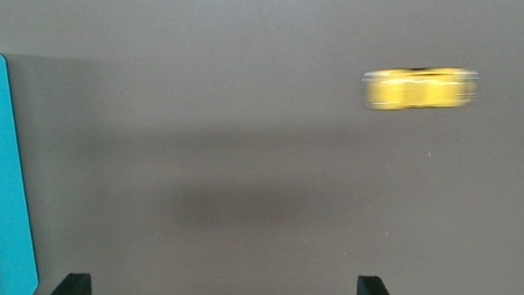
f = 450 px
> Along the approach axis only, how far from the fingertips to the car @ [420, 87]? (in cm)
37.8 cm
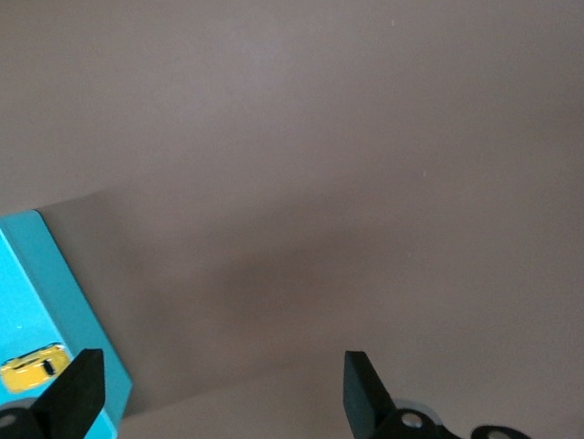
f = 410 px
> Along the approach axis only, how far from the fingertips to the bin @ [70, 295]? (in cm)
37.1 cm
